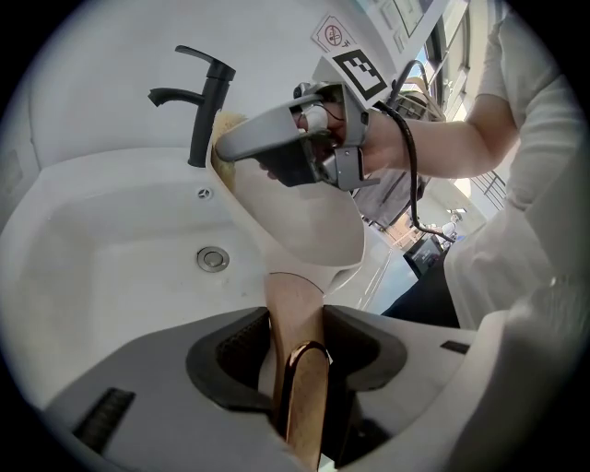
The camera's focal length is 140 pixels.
### pixel <380, 263> further from lens than the drain seen at <213, 259>
(yes/no)
yes

### distance from pixel <372, 209> to the drain seen at <213, 259>, in centimeters? Tell me briefly.
Approximately 82 cm.

### How much extra distance from the camera does pixel <372, 209> have compared with pixel <330, 123>, in centimeters? Tell me briefly.
Pixel <372, 209> is 64 cm farther back.

### Estimate the distance from the camera to pixel <362, 179>. Report lengths in centimeters. Tell me briefly.
15 cm.

